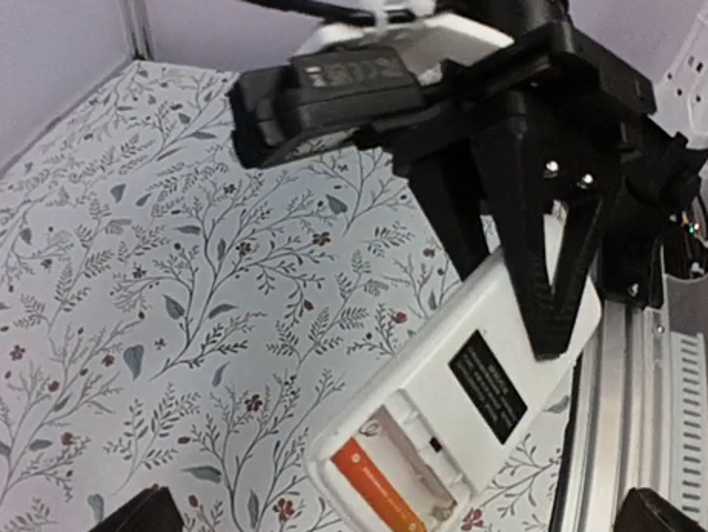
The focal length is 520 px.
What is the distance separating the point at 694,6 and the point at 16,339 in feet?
2.721

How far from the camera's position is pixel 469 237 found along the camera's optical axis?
7.38 inches

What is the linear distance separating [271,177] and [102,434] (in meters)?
0.322

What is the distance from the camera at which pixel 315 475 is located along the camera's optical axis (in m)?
0.133

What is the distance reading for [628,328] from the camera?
1.451 feet

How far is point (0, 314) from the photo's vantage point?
443 mm

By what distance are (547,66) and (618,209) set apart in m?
0.376

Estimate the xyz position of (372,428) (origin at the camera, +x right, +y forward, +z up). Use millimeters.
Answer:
(5, 138, -44)

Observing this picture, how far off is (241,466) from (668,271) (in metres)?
0.450

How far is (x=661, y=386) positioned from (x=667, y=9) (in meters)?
0.450

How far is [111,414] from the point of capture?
38.4 cm

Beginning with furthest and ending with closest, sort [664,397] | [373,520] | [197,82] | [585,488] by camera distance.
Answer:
1. [197,82]
2. [664,397]
3. [585,488]
4. [373,520]

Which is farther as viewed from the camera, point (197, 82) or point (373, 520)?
point (197, 82)

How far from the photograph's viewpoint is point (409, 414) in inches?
5.68

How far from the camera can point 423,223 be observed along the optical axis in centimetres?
52.3

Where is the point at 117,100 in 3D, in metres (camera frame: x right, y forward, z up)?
(-0.345, 0.684, 0.236)

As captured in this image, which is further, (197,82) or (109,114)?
(197,82)

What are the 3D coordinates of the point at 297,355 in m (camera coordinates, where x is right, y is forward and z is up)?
(-0.047, 0.425, -0.074)

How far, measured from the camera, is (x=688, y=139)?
1.220ft

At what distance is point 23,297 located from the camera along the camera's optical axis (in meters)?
0.457

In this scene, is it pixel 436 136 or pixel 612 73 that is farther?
pixel 436 136

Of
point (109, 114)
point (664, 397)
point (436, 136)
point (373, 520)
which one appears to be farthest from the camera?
point (109, 114)

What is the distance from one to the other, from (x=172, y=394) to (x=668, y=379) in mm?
425
